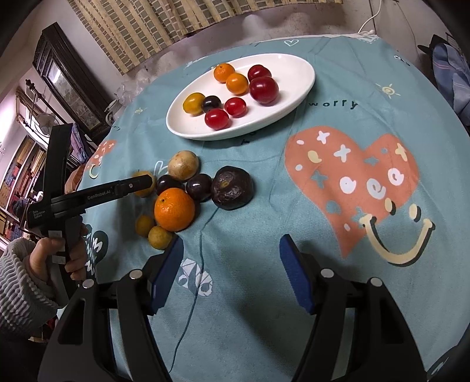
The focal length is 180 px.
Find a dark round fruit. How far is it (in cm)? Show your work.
Pixel: (198, 186)
Edge pixels: (197, 201), (199, 173)
Apparent span = √((199 - 197)² + (201 - 173)²) = 28 px
Actual span ≈ 3.0 cm
Depth = focal length × actual span / apparent span = 180 × 3.0 / 28 = 19.3 cm
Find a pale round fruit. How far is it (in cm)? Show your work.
Pixel: (183, 164)
Edge pixels: (172, 177), (194, 153)
Apparent span = √((194 - 172)² + (177 - 153)²) = 33 px
Actual span ≈ 4.0 cm
Depth = focal length × actual span / apparent span = 180 × 4.0 / 33 = 21.8 cm
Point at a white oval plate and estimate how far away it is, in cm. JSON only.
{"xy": [294, 76], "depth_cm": 24.0}
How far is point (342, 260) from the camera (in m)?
0.114
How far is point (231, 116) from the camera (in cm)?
24.9
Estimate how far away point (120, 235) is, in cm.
23.0
